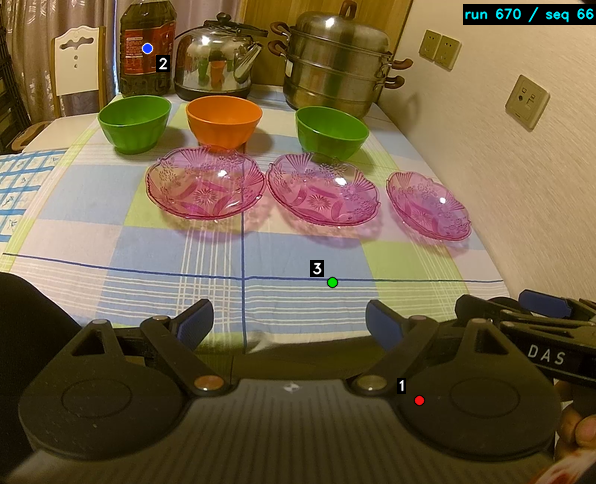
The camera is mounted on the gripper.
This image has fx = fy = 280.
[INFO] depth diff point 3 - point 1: 30.0 cm
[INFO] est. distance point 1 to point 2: 78.7 cm
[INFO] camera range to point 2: 51.0 cm
